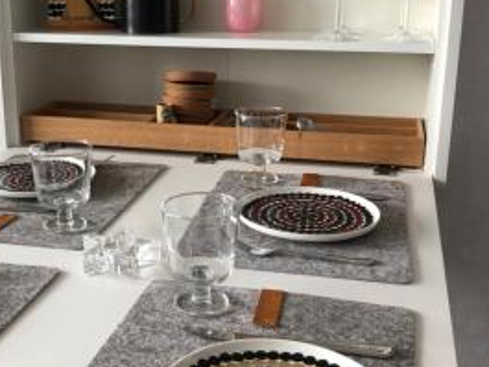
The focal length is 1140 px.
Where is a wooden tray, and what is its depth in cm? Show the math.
Position in the image: (222, 131)
Opposite edges: (23, 120), (425, 142)
Apparent size = √((425 - 23)² + (142 - 120)²) = 403 px
Actual size ≈ 64.9 cm
Depth = focal length · actual size / apparent size = 1140 · 64.9 / 403 = 183.6 cm
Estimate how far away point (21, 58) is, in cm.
190.8
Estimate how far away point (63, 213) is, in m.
1.483
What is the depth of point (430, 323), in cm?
115.5
